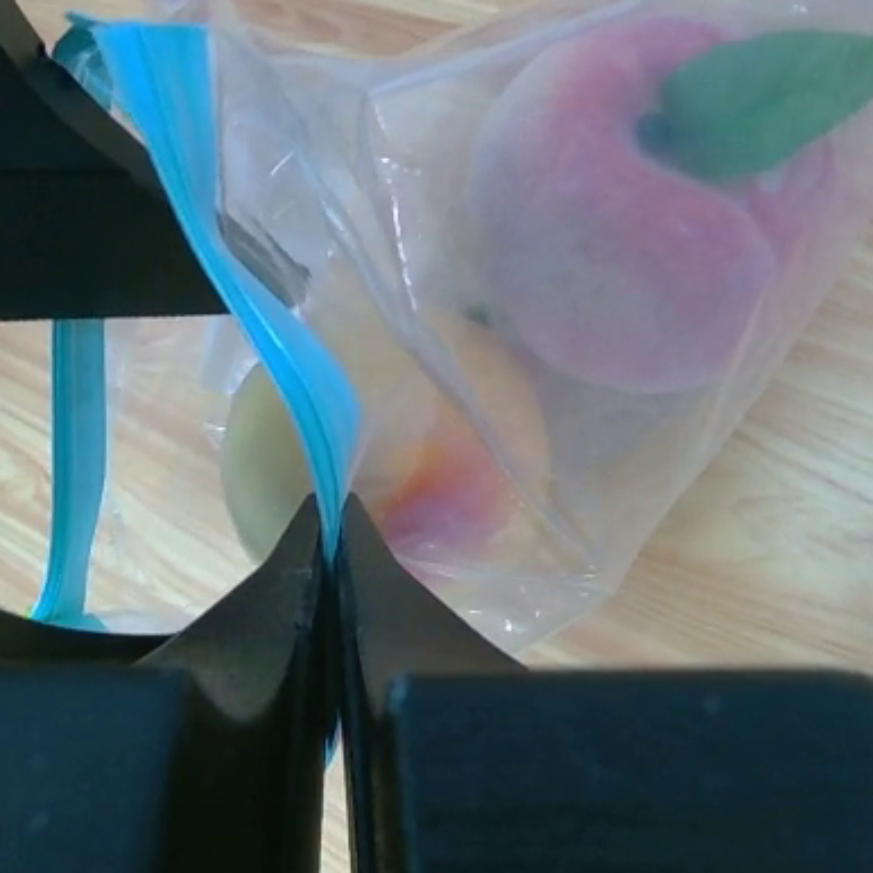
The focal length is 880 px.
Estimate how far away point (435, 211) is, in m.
0.228
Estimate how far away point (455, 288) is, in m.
0.222
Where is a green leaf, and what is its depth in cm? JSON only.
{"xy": [742, 107], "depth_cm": 20.8}
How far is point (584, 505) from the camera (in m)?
0.222
